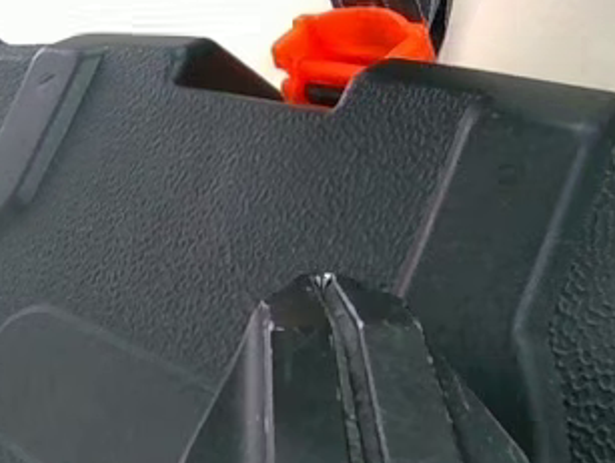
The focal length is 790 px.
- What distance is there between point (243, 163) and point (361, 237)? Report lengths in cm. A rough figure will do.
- 2 centimeters.
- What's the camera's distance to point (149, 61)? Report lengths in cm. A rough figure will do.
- 13 centimeters.
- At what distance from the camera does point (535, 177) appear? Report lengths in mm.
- 102 millimeters.
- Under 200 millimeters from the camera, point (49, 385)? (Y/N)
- Y.
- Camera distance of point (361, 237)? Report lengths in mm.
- 107 millimeters.
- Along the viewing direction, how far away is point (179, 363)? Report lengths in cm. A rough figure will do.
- 11 centimeters.
